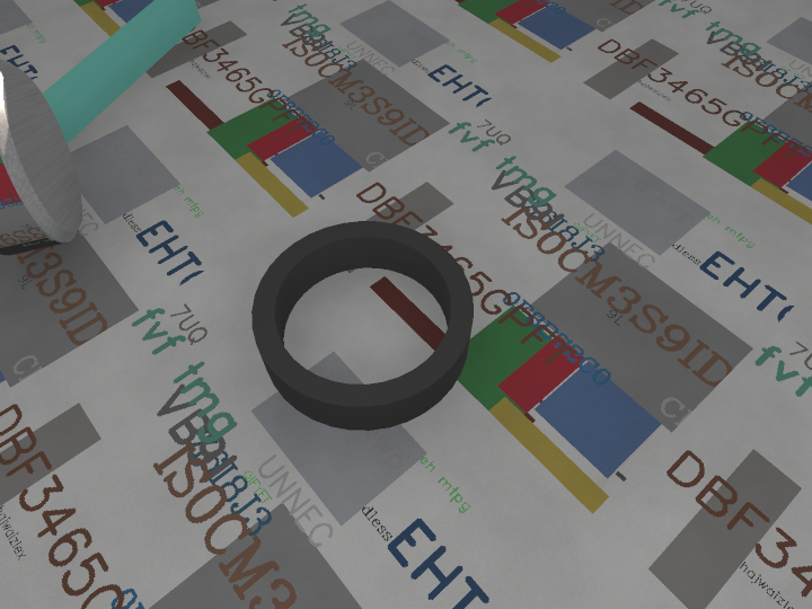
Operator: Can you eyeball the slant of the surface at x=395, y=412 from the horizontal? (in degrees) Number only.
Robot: 90
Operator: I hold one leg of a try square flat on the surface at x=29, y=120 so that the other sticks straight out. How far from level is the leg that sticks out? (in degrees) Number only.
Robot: 0
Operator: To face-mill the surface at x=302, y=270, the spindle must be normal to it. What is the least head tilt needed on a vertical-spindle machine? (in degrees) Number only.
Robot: 90
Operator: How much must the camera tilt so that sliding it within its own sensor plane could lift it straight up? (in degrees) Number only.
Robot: 56
